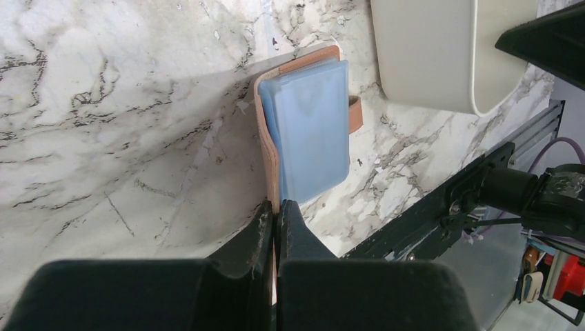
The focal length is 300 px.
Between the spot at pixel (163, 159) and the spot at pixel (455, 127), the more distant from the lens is the spot at pixel (455, 127).
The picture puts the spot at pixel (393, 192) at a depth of 32.8 cm.
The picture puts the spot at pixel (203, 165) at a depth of 18.8 cm.
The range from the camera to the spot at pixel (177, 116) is 17.1 cm.
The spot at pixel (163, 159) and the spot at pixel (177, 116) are 2.7 cm apart.
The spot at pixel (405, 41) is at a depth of 22.0 cm.
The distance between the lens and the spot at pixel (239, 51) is 18.2 cm.
